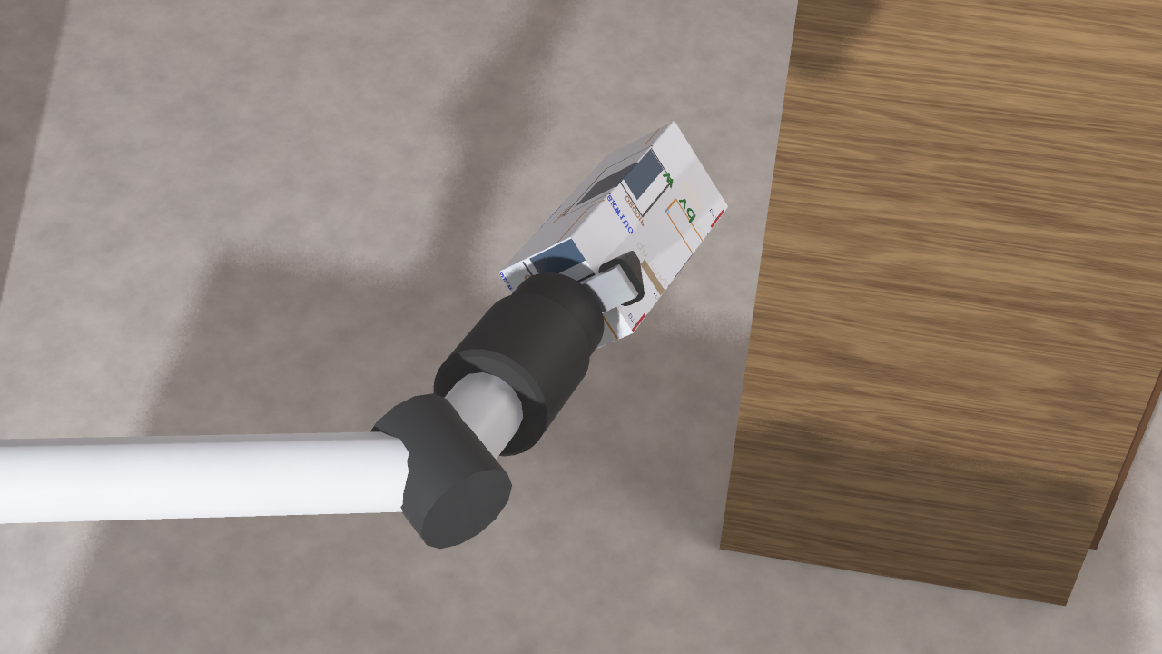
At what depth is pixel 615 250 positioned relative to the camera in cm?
116.8

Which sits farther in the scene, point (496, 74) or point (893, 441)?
point (496, 74)

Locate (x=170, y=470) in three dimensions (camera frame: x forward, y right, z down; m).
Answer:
(0.939, -0.209, 0.073)

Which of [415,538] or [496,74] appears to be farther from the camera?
[496,74]

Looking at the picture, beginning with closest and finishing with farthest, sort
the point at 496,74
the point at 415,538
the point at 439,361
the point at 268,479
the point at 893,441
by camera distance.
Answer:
1. the point at 268,479
2. the point at 893,441
3. the point at 415,538
4. the point at 439,361
5. the point at 496,74

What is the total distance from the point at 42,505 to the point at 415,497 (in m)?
0.19

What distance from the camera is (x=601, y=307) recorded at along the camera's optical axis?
3.700ft

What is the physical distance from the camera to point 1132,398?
2.17 m

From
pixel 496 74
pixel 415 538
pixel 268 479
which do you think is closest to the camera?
pixel 268 479

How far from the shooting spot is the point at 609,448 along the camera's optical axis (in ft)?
8.73

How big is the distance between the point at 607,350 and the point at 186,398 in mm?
626

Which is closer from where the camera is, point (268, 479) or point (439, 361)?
point (268, 479)

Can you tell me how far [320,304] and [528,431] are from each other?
1825 millimetres

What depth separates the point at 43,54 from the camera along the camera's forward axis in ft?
10.50

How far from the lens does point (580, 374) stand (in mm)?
1087

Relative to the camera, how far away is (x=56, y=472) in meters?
0.93

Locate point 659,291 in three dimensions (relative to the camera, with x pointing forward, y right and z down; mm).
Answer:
(1190, 51, -23)

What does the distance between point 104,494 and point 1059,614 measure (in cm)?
182.1

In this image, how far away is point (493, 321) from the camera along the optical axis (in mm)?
1067

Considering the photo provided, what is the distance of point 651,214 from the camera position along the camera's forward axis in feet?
3.98

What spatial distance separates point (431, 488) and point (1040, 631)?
1701 millimetres

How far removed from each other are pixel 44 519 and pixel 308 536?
1625 millimetres

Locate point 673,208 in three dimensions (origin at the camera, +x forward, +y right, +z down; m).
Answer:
(1.238, 0.062, -0.079)
